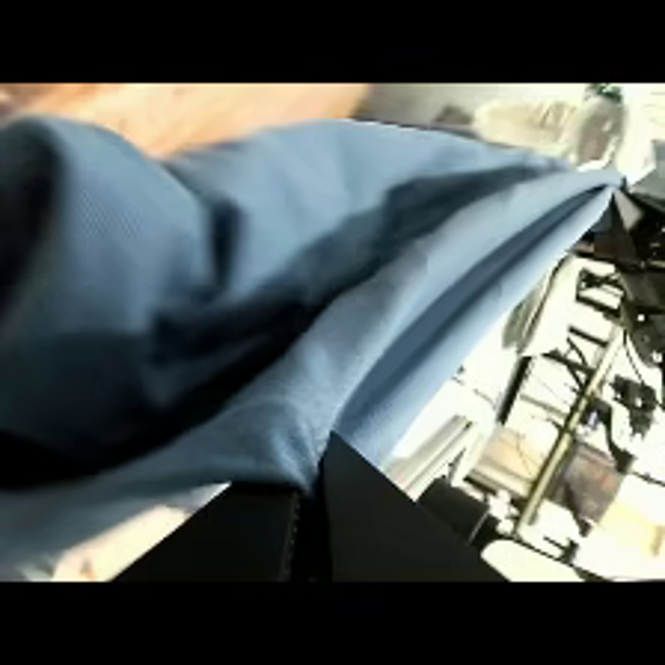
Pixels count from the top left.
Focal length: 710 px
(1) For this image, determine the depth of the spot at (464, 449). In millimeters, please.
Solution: I'd estimate 940 millimeters.
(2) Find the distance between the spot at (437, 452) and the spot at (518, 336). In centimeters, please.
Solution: Around 22.8 centimeters.
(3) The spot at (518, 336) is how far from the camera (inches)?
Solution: I'd say 38.6 inches.
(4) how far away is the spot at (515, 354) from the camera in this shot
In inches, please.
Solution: It's about 40.3 inches away.
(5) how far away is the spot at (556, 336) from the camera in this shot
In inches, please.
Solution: It's roughly 41.1 inches from the lens.
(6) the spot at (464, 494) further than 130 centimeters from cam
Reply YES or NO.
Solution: NO
